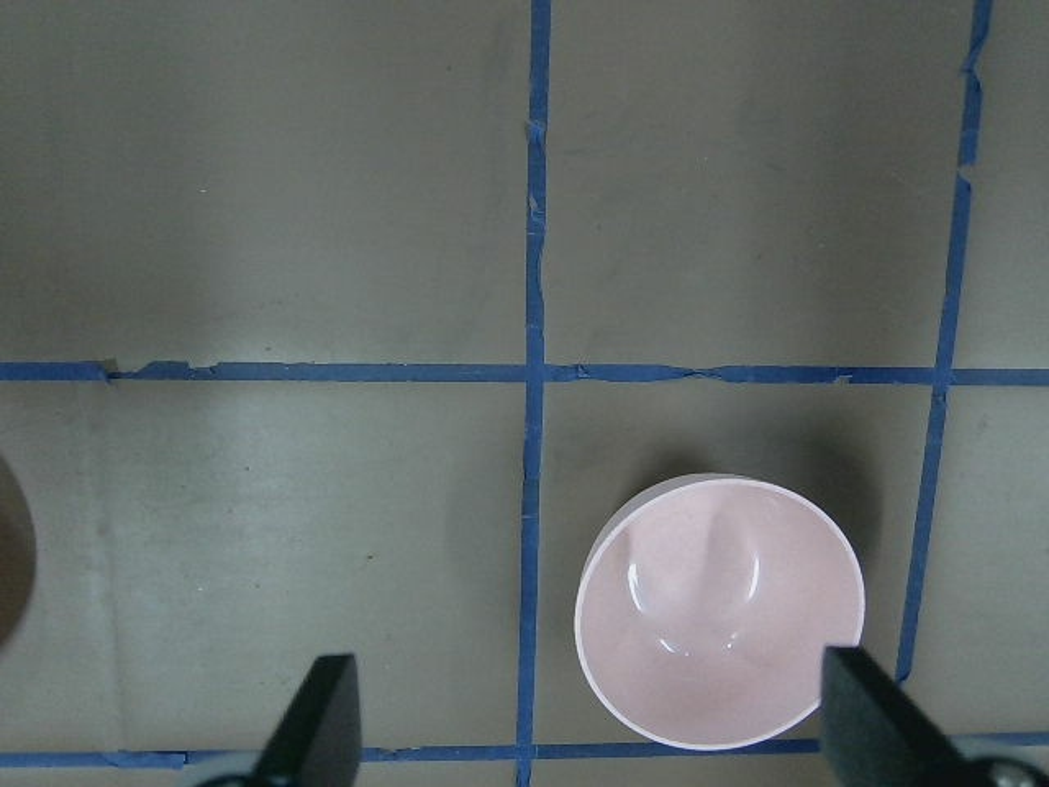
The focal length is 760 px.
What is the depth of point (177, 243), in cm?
39.9
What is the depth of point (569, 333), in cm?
42.0
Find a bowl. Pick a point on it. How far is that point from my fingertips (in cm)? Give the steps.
Where the fingertips would meet: at (585, 673), depth ≈ 16.0 cm
Bowl: at (718, 586), depth ≈ 45.1 cm
Forward = object depth − fingertip depth = 45.1 − 16.0 = 29.1 cm
Right of the fingertips ≈ 9.9 cm
Down from the fingertips ≈ 5.8 cm
Total distance = √(forward² + right² + down²) = √(29.1² + 9.9² + 5.8²) = 31.3 cm
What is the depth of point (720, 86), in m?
0.40
